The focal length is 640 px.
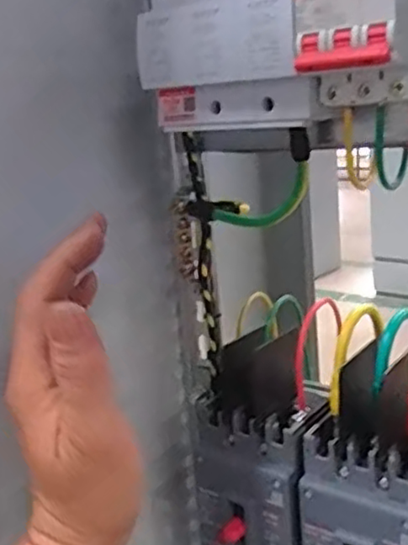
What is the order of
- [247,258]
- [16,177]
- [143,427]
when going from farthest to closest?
[247,258] > [143,427] > [16,177]

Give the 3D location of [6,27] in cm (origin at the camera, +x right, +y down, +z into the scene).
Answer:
(-11.9, -14.7, 37.9)

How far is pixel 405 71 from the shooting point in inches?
12.28

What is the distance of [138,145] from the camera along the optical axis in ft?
1.55

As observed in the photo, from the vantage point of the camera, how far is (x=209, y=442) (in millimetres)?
442

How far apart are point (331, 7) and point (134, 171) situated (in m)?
0.21

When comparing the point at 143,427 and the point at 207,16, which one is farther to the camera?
the point at 143,427

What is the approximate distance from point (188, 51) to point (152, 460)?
31.4cm

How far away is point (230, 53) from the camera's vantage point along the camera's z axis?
13.61 inches

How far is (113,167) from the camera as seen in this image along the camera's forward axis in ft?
1.53

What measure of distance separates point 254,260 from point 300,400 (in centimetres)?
18.3

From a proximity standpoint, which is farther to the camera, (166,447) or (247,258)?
(247,258)

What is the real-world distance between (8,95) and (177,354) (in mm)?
245

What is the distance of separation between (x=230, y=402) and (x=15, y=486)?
5.62 inches

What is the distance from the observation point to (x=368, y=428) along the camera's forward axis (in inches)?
14.97

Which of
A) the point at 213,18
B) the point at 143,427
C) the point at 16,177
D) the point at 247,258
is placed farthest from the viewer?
the point at 247,258

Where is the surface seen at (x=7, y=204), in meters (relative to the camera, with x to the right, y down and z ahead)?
(-0.122, -0.042, 0.399)

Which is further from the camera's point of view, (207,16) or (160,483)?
(160,483)

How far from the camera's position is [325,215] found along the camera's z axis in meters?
2.93

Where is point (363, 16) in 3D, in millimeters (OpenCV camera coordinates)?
(77, -123, 296)

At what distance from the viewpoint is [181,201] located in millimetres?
461

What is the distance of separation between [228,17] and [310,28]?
0.06m

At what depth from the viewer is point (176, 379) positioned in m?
0.53
